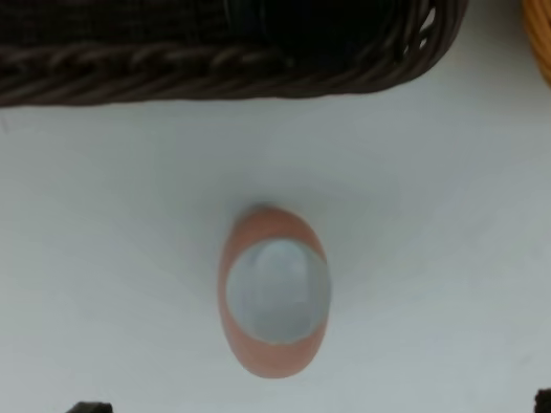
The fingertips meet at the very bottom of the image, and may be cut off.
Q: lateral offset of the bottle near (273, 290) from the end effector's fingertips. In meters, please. 0.014 m to the left
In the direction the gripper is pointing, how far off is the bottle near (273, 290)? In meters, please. 0.045 m
